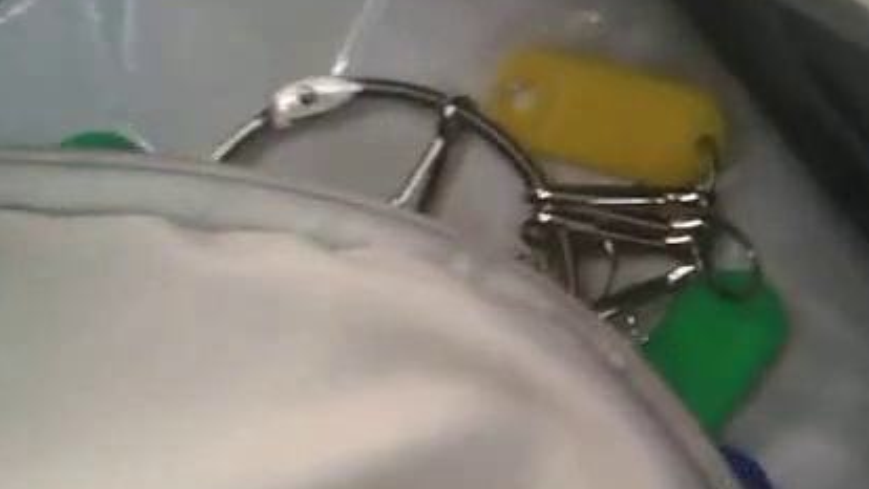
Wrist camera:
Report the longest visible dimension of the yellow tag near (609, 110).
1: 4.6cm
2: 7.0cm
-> 1
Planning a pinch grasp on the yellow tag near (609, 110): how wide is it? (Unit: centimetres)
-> 2.2cm.
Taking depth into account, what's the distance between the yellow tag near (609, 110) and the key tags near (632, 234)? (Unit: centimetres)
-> 2.4cm.
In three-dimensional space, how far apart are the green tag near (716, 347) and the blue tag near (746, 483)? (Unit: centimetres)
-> 2.7cm.
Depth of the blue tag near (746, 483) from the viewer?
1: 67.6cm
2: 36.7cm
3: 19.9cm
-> 3
